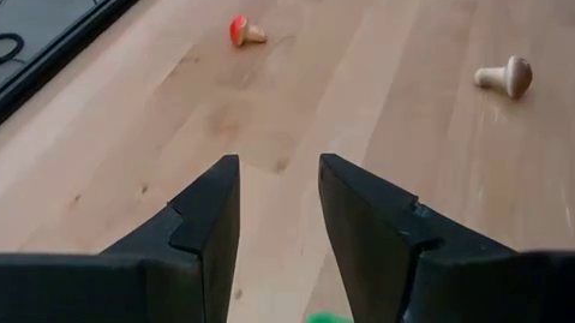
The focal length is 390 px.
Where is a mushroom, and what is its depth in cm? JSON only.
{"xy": [509, 77], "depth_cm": 27.8}
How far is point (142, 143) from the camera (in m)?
0.312
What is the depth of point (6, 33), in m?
2.219
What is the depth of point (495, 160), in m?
0.258
